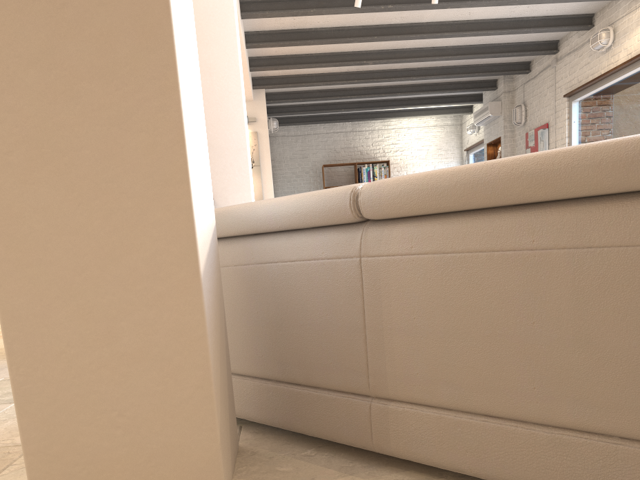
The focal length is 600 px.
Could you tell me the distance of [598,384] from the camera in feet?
3.58

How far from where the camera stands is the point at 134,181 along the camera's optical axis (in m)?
1.34

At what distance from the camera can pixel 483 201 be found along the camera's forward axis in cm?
126

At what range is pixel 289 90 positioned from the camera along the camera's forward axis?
10.1 metres

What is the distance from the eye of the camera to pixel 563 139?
8424 mm

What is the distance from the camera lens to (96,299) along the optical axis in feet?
4.36

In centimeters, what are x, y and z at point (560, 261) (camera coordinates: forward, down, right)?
(114, 4, 45)

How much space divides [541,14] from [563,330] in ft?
23.8

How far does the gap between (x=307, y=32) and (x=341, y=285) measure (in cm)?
639

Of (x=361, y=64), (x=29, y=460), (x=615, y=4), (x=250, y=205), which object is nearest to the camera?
(x=29, y=460)

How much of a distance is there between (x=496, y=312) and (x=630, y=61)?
6620 millimetres

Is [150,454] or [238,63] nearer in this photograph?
[150,454]

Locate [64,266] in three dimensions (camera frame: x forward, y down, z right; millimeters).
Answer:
(1326, 59, -555)

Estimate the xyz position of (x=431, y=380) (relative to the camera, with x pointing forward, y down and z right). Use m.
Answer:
(1.37, 0.32, 0.26)

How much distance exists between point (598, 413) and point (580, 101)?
7.90 meters

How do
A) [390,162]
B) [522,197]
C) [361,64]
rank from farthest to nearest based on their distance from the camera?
[390,162] → [361,64] → [522,197]

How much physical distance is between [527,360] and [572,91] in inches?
305

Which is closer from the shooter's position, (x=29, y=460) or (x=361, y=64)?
(x=29, y=460)

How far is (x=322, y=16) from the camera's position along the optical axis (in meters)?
7.11

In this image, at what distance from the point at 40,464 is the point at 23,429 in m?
0.09

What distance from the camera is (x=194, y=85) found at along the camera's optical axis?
1.63 meters

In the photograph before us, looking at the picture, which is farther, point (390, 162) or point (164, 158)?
point (390, 162)

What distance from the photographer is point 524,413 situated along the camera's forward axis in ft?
3.94
